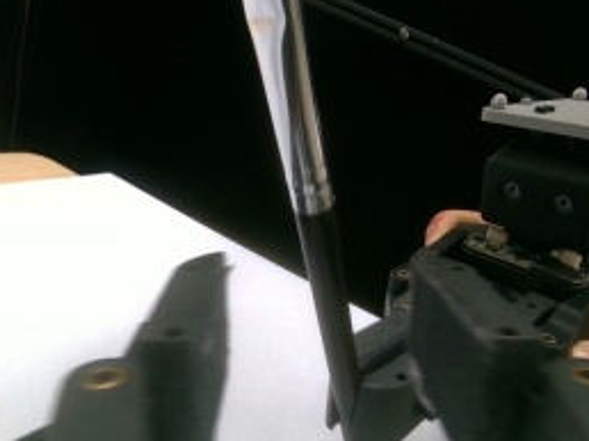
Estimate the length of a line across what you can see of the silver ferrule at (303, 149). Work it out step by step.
Actual size ≈ 3.0 cm
Edge pixels: (284, 33), (314, 213)
Size in the image = √((314 - 284)² + (213 - 33)²) = 182 px
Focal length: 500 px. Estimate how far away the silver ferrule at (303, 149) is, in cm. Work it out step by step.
Depth = focal length · actual size / size in the image = 500 · 3.0 / 182 = 8.2 cm
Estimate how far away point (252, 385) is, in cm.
32.3
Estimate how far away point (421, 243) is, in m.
1.09
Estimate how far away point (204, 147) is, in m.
1.23
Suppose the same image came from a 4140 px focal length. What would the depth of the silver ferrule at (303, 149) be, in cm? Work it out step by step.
Depth = focal length · actual size / size in the image = 4140 · 3.0 / 182 = 68.2 cm
